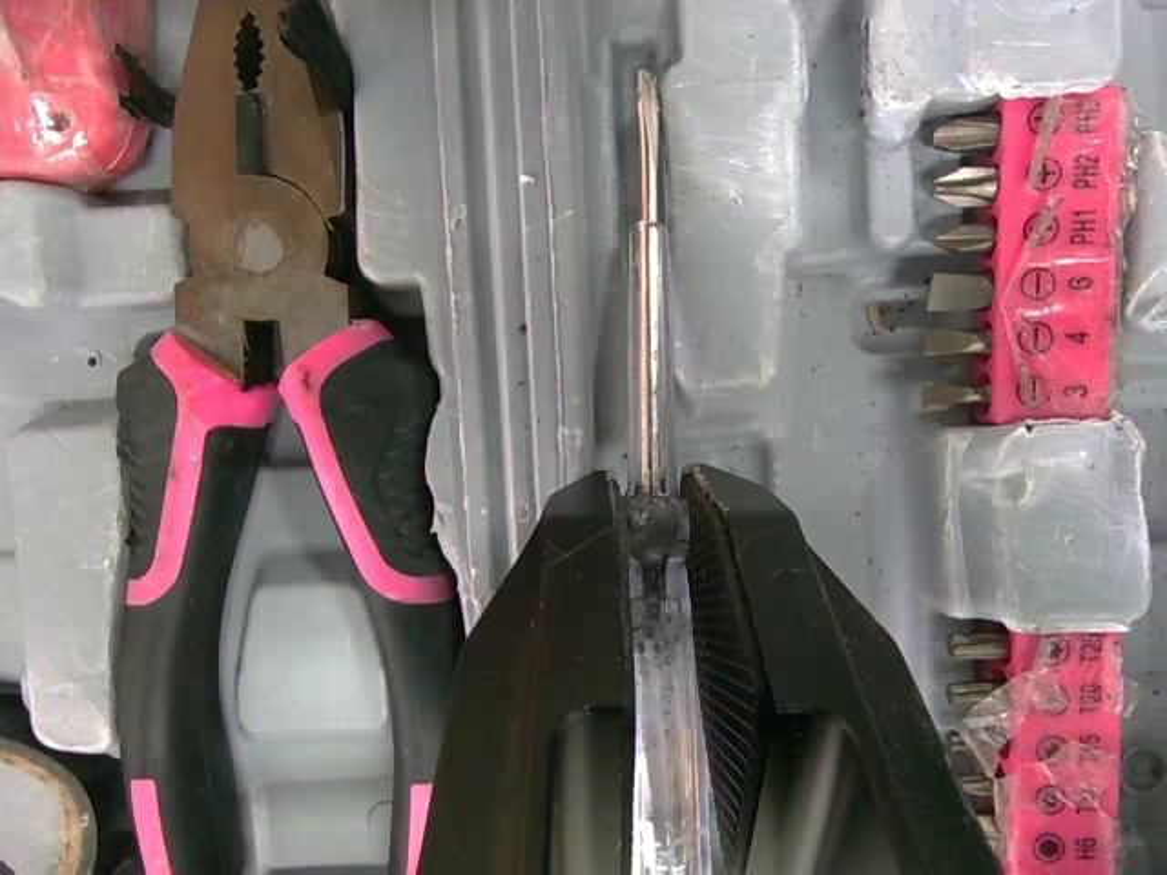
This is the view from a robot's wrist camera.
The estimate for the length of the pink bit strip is 45 mm.
